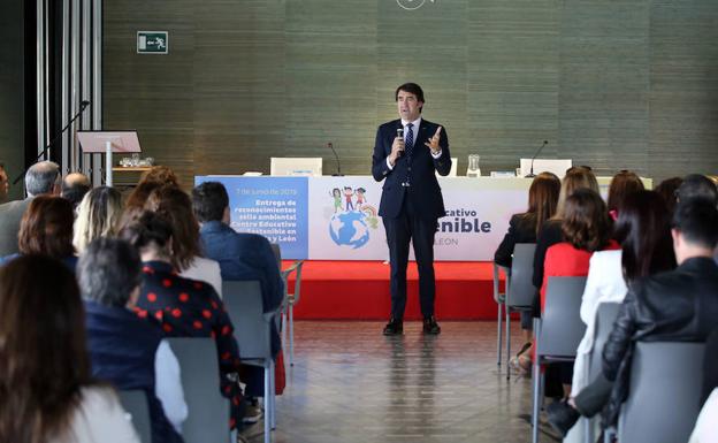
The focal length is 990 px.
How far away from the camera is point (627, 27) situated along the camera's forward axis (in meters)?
12.5

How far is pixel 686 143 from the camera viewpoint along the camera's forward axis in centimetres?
1263

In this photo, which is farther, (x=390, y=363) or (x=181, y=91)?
(x=181, y=91)

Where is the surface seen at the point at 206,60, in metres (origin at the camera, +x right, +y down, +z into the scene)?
(-1.93, -2.04, 12.52)

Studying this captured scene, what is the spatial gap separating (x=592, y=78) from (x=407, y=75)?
2.33m

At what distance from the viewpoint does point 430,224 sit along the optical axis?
773cm

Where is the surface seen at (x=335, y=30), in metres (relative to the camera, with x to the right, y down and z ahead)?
(-0.30, -2.42, 12.51)

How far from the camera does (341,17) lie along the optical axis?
41.0 feet

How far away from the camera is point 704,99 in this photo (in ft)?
41.3

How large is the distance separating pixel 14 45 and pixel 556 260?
7.98 m

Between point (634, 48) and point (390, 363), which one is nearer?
point (390, 363)

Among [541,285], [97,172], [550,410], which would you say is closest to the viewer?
[550,410]

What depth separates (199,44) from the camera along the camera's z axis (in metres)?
12.5

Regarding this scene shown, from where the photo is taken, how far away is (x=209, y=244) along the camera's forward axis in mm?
4648

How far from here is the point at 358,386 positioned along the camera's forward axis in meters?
6.09

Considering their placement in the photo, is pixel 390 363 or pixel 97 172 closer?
pixel 390 363

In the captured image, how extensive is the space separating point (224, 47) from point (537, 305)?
8071 mm

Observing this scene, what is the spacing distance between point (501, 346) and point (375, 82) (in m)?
6.10

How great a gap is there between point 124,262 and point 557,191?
152 inches

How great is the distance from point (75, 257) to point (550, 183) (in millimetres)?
2996

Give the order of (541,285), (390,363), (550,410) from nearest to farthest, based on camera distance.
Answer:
(550,410) < (541,285) < (390,363)

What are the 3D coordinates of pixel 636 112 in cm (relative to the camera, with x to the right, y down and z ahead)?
(353, -139, 1257)

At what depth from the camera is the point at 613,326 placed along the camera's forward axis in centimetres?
328
